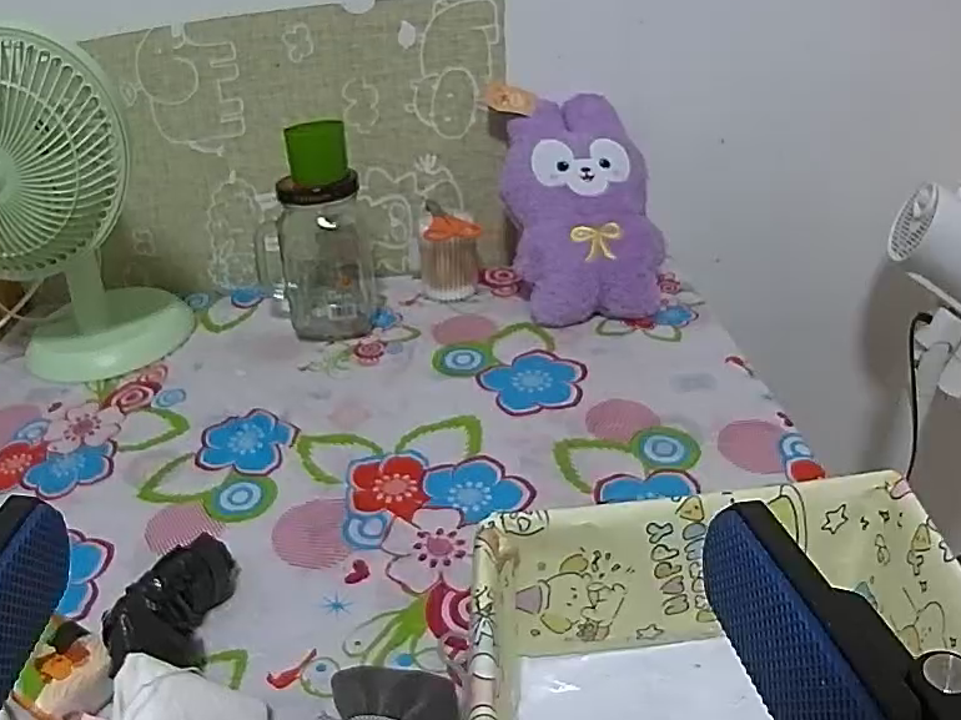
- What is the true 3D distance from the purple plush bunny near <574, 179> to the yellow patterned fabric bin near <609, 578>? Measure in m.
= 0.430
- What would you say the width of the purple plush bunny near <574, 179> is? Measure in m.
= 0.121
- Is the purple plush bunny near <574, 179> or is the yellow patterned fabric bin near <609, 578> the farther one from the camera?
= purple plush bunny
